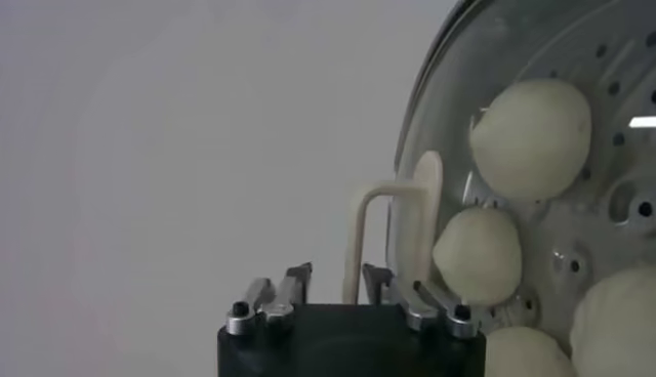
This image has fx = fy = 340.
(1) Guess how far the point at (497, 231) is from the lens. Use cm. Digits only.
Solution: 22.6
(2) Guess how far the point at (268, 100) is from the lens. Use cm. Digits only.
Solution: 47.7
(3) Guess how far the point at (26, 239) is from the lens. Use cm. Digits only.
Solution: 50.3
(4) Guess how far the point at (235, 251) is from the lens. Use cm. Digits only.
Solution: 51.0
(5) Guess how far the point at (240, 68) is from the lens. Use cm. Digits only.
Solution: 46.5
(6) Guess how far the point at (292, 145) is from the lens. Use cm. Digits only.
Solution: 49.2
